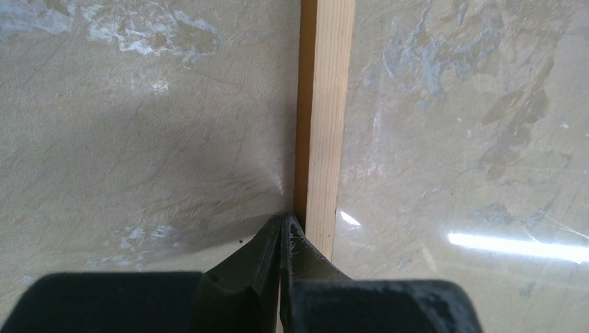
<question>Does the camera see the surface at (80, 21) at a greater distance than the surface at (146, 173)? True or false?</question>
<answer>False.</answer>
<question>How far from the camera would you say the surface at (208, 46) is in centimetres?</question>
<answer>11.6 centimetres.</answer>
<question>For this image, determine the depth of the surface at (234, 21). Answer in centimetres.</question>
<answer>11.6 centimetres.</answer>
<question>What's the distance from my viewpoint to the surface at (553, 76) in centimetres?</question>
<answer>17.1 centimetres.</answer>
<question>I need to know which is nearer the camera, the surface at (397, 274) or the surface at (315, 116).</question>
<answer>The surface at (315, 116).</answer>
